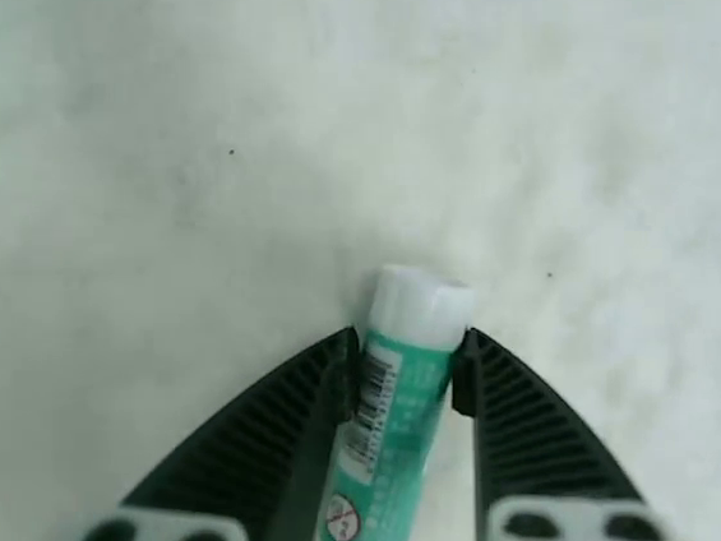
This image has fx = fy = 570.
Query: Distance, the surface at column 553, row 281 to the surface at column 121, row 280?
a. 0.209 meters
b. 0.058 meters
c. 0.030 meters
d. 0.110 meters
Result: d. 0.110 meters
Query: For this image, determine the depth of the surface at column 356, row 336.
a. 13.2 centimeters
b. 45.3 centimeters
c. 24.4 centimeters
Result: a. 13.2 centimeters
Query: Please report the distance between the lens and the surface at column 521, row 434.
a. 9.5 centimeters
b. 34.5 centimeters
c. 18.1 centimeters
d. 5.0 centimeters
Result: a. 9.5 centimeters
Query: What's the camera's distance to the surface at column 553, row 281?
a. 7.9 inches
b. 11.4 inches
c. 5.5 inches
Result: c. 5.5 inches
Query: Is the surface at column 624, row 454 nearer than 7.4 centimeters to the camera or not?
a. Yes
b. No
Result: b. No
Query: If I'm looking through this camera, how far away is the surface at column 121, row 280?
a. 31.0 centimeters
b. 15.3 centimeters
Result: b. 15.3 centimeters
